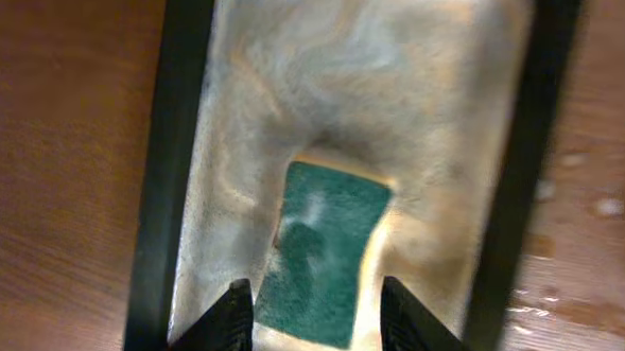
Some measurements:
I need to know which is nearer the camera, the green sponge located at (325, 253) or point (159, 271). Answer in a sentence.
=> Checking the green sponge located at (325, 253) against point (159, 271), the one with less depth is the green sponge located at (325, 253).
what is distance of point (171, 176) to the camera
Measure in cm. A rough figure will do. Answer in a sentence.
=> The estimated depth of point (171, 176) from the camera is 20 cm.
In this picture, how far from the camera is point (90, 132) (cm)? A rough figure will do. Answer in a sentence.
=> Looking through the camera, point (90, 132) is about 23 cm away.
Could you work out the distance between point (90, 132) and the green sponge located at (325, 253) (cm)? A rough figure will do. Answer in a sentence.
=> Measured point to point, point (90, 132) and the green sponge located at (325, 253) are 18 cm apart.
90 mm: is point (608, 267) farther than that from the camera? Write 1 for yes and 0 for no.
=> 1
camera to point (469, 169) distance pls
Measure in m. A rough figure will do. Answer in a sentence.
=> In camera coordinates, point (469, 169) has a depth of 0.19 m.
